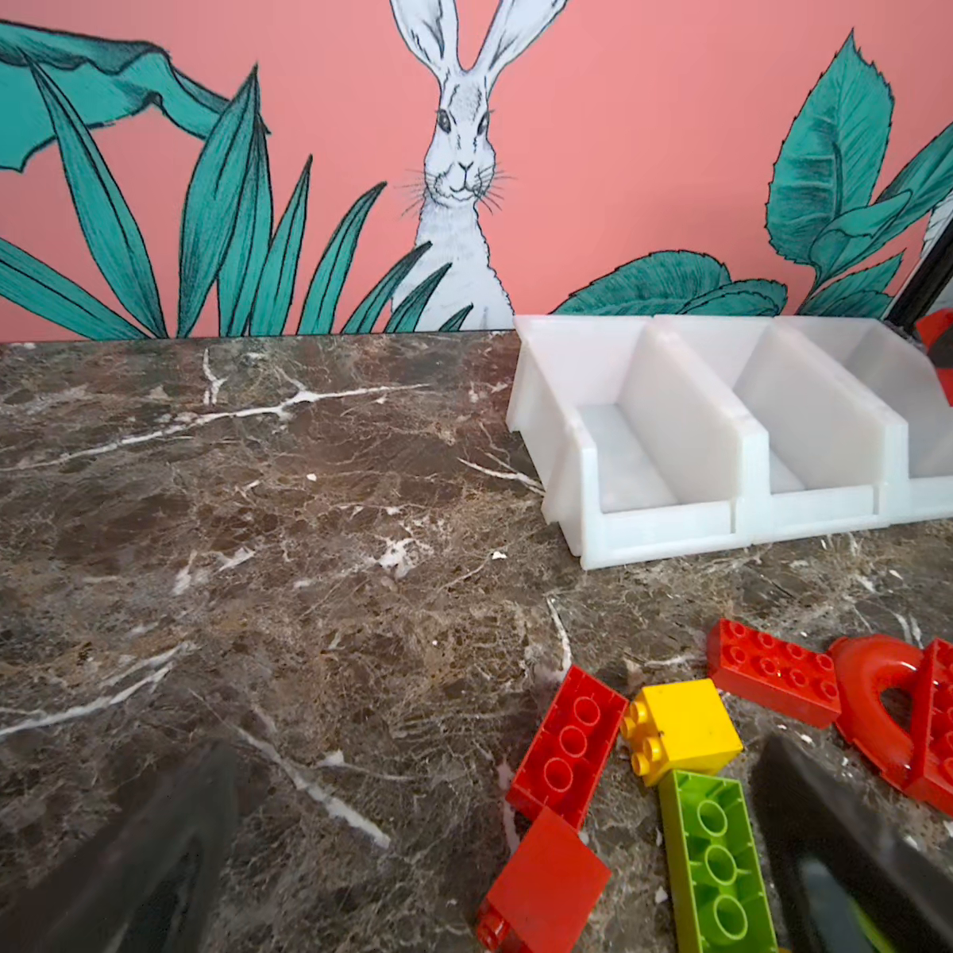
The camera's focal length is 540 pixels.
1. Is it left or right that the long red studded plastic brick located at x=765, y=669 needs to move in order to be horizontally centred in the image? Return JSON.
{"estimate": "left"}
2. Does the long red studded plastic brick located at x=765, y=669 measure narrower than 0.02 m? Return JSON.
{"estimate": false}
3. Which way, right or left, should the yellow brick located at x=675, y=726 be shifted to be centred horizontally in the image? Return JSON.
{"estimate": "left"}
